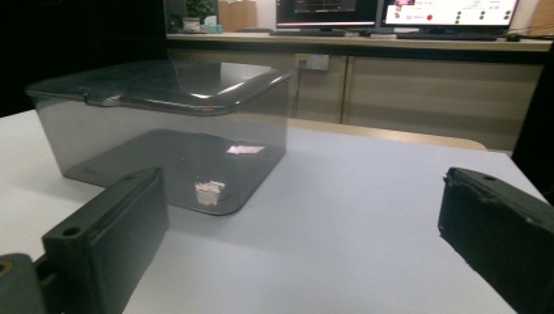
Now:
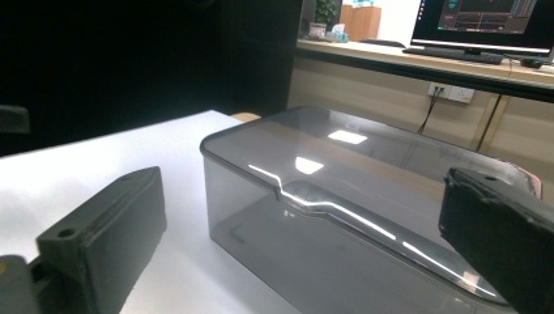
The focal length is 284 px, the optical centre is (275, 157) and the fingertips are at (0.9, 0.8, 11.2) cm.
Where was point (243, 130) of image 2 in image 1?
[74, 75]
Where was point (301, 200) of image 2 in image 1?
[103, 97]
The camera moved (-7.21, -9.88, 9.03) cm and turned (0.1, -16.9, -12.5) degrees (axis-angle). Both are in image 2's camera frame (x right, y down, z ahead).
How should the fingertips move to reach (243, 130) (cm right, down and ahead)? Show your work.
Match in image 1: (74, 75)
Lens distortion: small
Without the rotation = (74, 75) rotated by (-0.1, 16.9, 12.5) degrees = (198, 59)
Shift in y = 59 - 130 = -71 px
Pixels from centre = 59 - 157 = -98 px
Depth = (focal length × move down - pixels from centre × move ahead) / shift = (284 × (-9.88) - (-98) × 9.03) / (-71) = (-2805.92 - (-884.94)) / (-71) = -1920.98 / (-71) = 27.1 cm
Right of the camera = (x - centre x) × depth / focal length = (243 - 275) × 27.1 / 284 = -3.1 cm
Down from the camera = (y - centre y) × depth / focal length = (130 - 157) × 27.1 / 284 = -2.6 cm
From the fingertips = (right, down, depth) - fingertips = (-3.1, -2.6, 27.1) - (0.9, 0.8, 11.2) = (-4.0, -3.4, 15.9) cm
If I closed now, would that point be between the fingertips? no
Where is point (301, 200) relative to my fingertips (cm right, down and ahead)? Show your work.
Match in image 1: (103, 97)
Lens distortion: small
Without the rotation = (103, 97) rotated by (-0.1, 16.9, 12.5) degrees = (216, 81)
Shift in y = 81 - 200 = -119 px
Pixels from centre = 81 - 157 = -76 px
Depth = (focal length × move down - pixels from centre × move ahead) / shift = (284 × (-9.88) - (-76) × 9.03) / (-119) = (-2805.92 - (-686.28)) / (-119) = -2119.64 / (-119) = 17.8 cm
Right of the camera = (x - centre x) × depth / focal length = (301 - 275) × 17.8 / 284 = 1.6 cm
Down from the camera = (y - centre y) × depth / focal length = (200 - 157) × 17.8 / 284 = 2.7 cm
From the fingertips = (right, down, depth) - fingertips = (1.6, 2.7, 17.8) - (0.9, 0.8, 11.2) = (0.7, 1.9, 6.6) cm
If I closed now, would that point be between the fingertips? no
